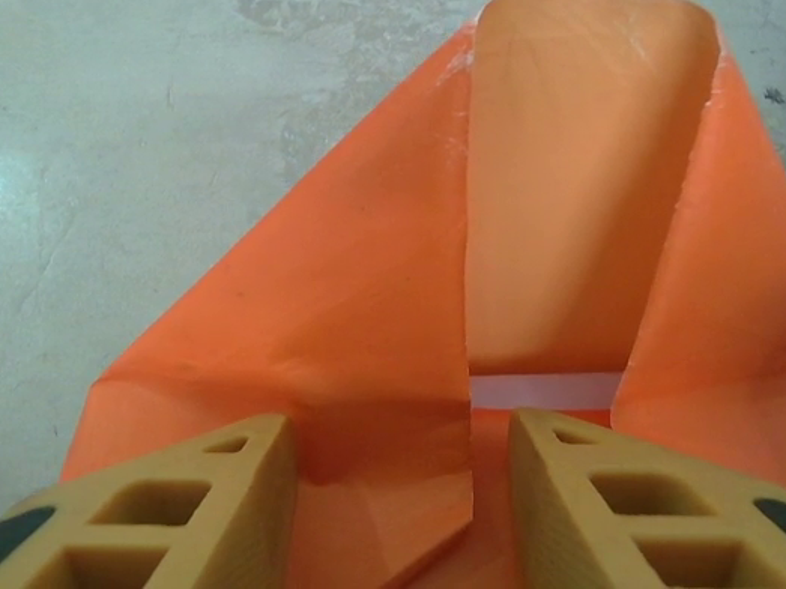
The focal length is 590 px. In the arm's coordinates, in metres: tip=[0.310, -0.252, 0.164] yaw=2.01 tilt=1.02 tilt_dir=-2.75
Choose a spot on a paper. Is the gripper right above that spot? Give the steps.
Paper: pixel (355, 304)
Where the gripper would land: (398, 438)
Error right in the picture ≈ -0.008 m
Error up in the picture ≈ 0.014 m
Picture right, in the arm's axes = (cos(yaw), sin(yaw)) = (cos(2.01), sin(2.01)) = (-0.425, 0.905)
Picture up, in the arm's axes = (-sin(yaw), cos(yaw)) = (-0.905, -0.425)
Move = error right · picture right + error up · picture up = -0.008 · (-0.425, 0.905) + 0.014 · (-0.905, -0.425) = (-0.009, -0.013) m
New position = tip + move = (0.310, -0.252) + (-0.009, -0.013) = (0.301, -0.265) m
Length of the move = √((-0.009)² + (-0.013)²) = 0.016 m
Lined up (within 0.02 m)? 0.016 < 0.02, so yes
